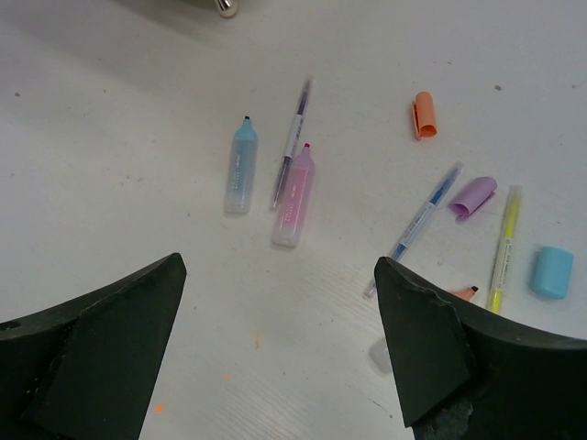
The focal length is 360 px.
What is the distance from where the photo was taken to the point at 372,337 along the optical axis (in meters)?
0.30

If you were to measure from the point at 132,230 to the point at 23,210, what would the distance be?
0.406ft

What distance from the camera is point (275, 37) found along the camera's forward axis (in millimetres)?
406

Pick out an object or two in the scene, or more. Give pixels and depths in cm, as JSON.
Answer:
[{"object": "yellow pen", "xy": [502, 247], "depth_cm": 31.1}, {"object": "thin purple pen", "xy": [291, 142], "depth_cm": 35.6}, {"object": "blue highlighter", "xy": [241, 167], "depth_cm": 34.4}, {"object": "pink highlighter", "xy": [293, 194], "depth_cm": 33.2}, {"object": "blue pen", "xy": [424, 218], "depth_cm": 32.4}]

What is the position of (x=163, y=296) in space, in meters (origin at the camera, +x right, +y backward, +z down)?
(-0.047, -0.128, 0.025)

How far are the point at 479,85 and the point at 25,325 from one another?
416 mm

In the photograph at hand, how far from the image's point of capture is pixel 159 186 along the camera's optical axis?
1.178 ft

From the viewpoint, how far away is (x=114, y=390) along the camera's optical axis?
0.308 ft

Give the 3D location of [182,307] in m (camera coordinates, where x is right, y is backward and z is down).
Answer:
(-0.099, -0.320, 0.073)

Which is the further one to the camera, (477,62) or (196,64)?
(196,64)

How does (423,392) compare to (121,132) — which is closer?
(423,392)

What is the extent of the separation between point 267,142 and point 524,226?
0.826 feet

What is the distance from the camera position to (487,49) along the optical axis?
1.241ft

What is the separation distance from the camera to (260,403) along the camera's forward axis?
0.29 metres

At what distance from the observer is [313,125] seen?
366 millimetres

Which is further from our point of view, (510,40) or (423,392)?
(510,40)

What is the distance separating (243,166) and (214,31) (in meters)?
0.19

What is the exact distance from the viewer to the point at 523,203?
32.4 cm
